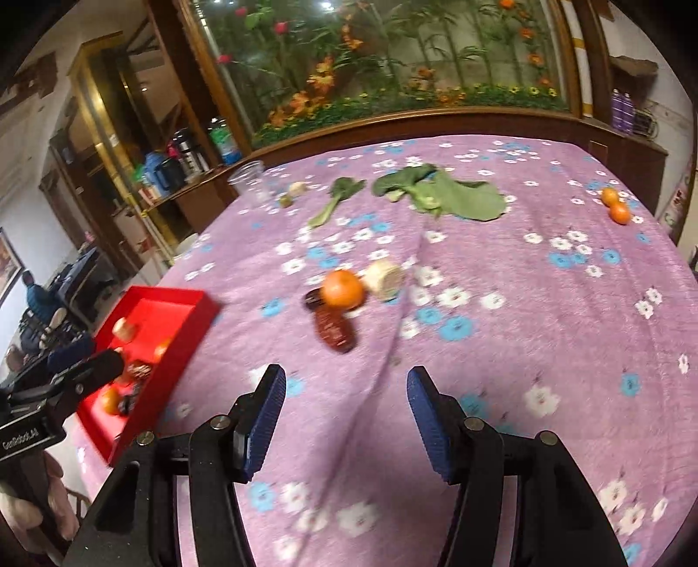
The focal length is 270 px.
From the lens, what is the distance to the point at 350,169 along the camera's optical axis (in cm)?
51.0

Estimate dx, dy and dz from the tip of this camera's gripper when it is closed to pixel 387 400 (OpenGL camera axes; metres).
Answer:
(0.028, -0.032, -0.045)

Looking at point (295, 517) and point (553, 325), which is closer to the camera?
point (295, 517)

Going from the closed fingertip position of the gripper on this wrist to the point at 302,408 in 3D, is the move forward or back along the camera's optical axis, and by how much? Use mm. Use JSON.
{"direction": "forward", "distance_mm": 58}

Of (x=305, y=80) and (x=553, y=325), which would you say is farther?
(x=305, y=80)

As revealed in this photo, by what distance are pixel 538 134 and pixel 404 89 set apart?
673mm

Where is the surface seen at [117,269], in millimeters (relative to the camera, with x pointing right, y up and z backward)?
(-3225, 451, -2750)

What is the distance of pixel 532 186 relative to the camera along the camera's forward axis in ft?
1.00

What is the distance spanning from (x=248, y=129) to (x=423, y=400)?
166.4cm

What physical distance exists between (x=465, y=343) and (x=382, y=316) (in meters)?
0.07

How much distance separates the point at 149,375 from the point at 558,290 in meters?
0.40

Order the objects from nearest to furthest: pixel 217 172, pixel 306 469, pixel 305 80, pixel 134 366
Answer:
1. pixel 306 469
2. pixel 134 366
3. pixel 305 80
4. pixel 217 172

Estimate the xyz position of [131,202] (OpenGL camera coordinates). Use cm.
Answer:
(-176.8, 81.7, -157.9)

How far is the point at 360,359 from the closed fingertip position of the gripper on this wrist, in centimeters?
7.7

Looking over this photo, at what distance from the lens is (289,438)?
173mm

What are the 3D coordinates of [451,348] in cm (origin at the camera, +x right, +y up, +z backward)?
(7.9, -3.5, -18.7)

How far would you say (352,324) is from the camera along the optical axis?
0.23 metres

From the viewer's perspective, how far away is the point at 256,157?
4.292 ft

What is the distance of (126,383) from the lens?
0.25 meters

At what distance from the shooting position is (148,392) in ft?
0.67

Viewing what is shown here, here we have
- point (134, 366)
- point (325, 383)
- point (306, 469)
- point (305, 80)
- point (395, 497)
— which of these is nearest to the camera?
point (395, 497)

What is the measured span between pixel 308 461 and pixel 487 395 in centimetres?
12.9

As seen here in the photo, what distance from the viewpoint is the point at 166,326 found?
31.0cm

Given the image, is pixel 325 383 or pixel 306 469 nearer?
pixel 306 469

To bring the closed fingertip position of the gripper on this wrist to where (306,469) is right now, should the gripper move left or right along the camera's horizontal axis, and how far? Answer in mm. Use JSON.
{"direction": "left", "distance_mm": 27}

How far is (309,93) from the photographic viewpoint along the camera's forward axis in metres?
1.03

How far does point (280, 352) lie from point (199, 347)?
11.6cm
